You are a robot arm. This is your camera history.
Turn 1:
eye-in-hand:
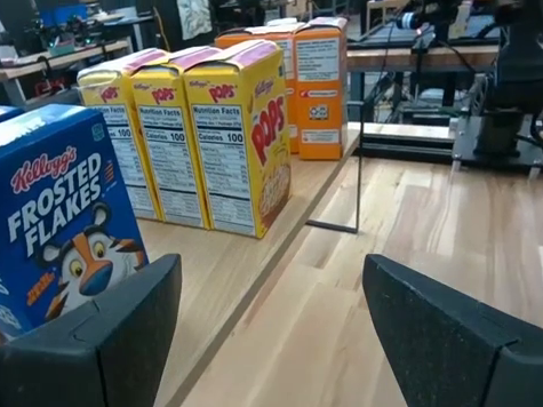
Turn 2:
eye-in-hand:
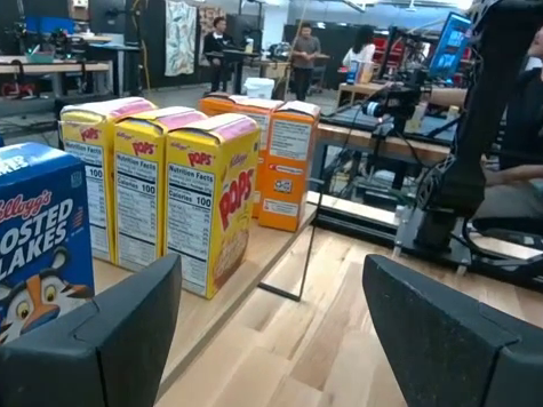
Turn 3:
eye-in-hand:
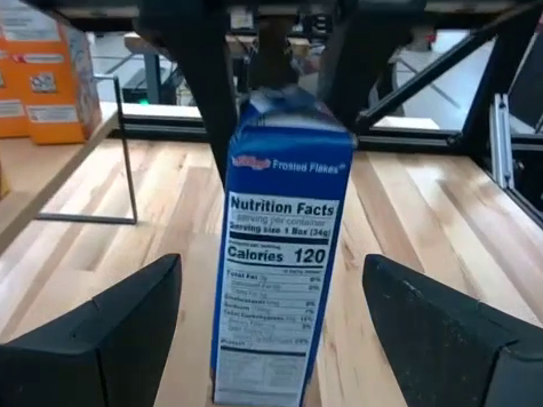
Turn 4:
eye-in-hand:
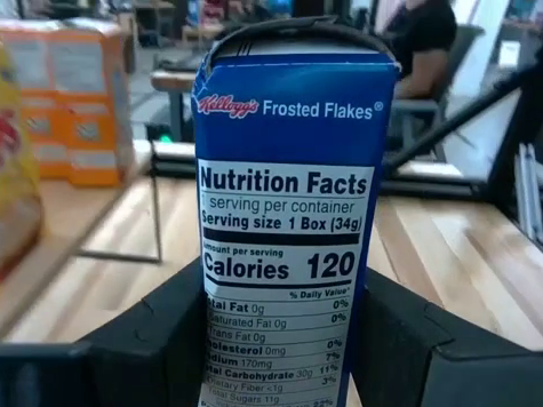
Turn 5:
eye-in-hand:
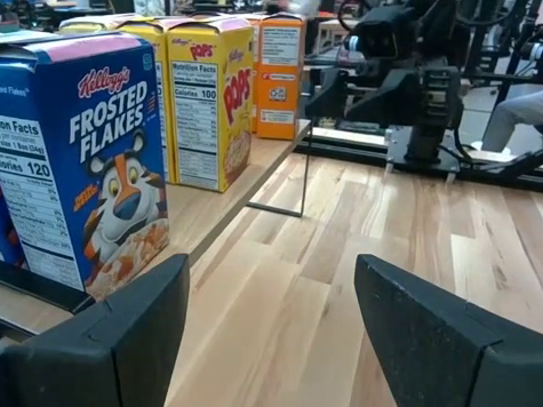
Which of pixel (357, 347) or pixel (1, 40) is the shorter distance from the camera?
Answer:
Pixel (1, 40).
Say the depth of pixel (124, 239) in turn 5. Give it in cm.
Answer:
19.0 cm.
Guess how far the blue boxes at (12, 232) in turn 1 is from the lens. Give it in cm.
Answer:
13.5 cm.
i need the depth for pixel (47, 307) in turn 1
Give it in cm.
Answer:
15.4 cm.
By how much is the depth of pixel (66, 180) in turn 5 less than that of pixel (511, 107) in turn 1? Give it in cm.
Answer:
44.6 cm.
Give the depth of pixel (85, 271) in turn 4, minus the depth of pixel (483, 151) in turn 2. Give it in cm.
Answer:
-17.5 cm.
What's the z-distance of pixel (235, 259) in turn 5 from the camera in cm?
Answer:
46.3 cm.
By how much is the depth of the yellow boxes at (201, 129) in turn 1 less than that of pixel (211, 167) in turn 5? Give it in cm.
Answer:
4.8 cm.
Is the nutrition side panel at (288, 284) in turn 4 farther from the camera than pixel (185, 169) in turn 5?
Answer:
No.
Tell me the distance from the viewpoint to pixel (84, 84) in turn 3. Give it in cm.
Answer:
29.7 cm.
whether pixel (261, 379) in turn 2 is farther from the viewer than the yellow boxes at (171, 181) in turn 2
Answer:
Yes.
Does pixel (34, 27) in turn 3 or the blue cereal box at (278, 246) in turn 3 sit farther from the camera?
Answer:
Pixel (34, 27) in turn 3.
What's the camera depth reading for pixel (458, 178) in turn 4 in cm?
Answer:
72.5 cm.
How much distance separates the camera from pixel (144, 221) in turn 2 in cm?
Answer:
27.0 cm.
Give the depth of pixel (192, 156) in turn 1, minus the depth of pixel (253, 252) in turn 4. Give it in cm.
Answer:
18.1 cm.
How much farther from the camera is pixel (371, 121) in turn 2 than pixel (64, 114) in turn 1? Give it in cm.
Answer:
170.8 cm.
